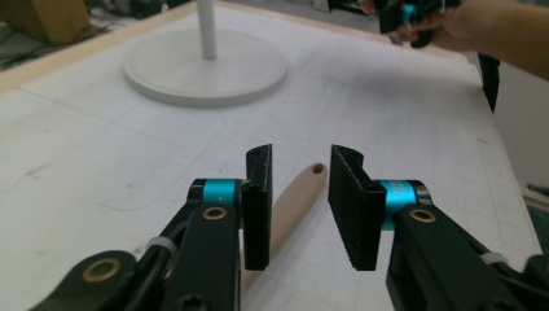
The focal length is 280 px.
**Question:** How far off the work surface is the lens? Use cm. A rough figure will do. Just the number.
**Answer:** 17

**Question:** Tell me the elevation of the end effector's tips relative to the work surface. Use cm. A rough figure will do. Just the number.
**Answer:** 9

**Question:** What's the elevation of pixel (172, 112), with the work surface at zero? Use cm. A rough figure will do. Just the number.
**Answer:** 0

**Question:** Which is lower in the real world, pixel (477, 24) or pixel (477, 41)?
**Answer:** pixel (477, 41)

